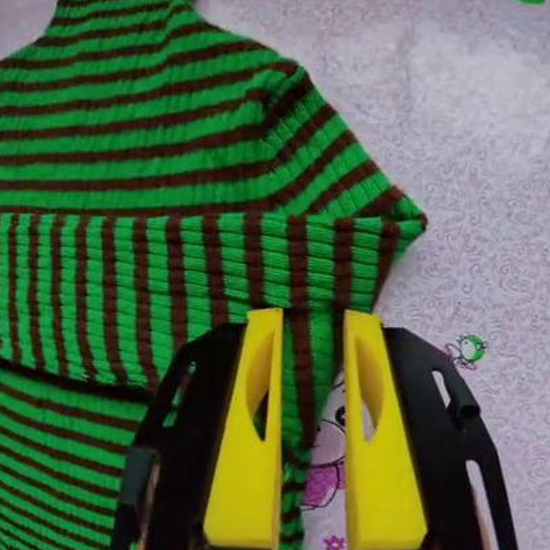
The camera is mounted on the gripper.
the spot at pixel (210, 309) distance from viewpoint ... 163 mm
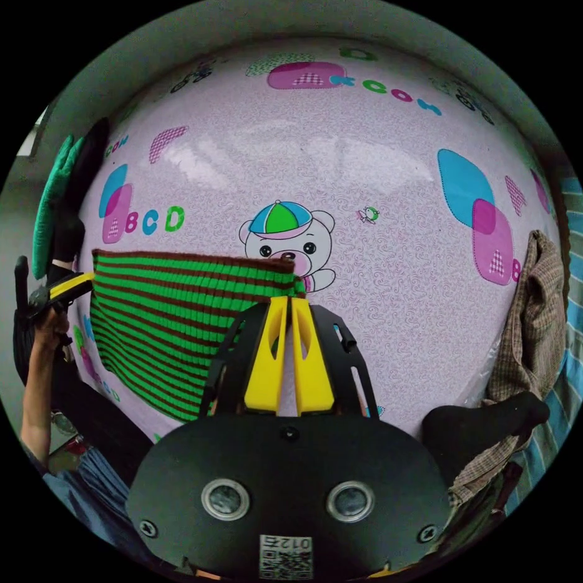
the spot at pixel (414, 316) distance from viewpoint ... 154 mm
